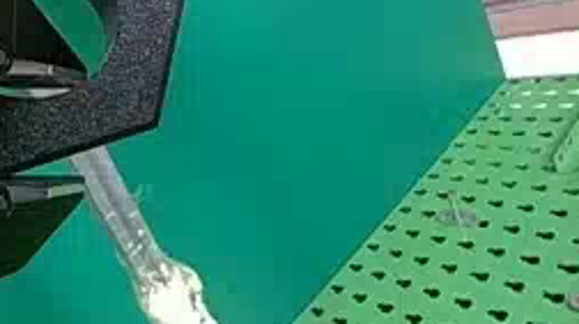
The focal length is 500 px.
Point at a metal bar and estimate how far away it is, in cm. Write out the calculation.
Pixel: (122, 219)
Edges: (136, 295), (186, 267)
Size in pixels = sqrt((186 - 136)**2 + (295 - 267)**2) = 57 px
Real size ~ 3.6 cm
Depth = focal length * real size / size in pixels = 500 * 3.6 / 57 = 31.6 cm
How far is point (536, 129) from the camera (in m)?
0.923
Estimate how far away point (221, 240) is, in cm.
70.0
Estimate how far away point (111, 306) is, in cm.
61.2
